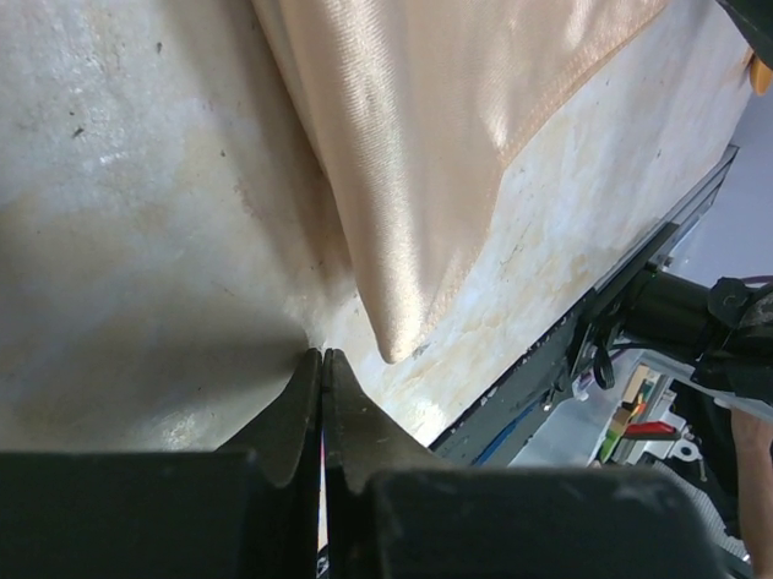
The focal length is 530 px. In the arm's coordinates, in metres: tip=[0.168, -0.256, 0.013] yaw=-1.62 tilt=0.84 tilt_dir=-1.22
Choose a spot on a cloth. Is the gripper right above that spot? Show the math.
Cloth: pixel (428, 82)
Where the gripper would land: (314, 356)
Offset right in the picture ≈ 0.032 m
Offset up in the picture ≈ 0.071 m
Picture right, in the arm's axes = (cos(yaw), sin(yaw)) = (cos(-1.62), sin(-1.62)) = (-0.049, -0.999)
Picture up, in the arm's axes = (-sin(yaw), cos(yaw)) = (0.999, -0.049)
Move = offset right · picture right + offset up · picture up = 0.032 · (-0.049, -0.999) + 0.071 · (0.999, -0.049) = (0.069, -0.035) m
Target = tip + move = (0.168, -0.256) + (0.069, -0.035) = (0.237, -0.291) m
Length of the move = √(0.069² + (-0.035)²) = 0.077 m
Lined up (within 0.02 m)? 0.077 ≥ 0.02, so no
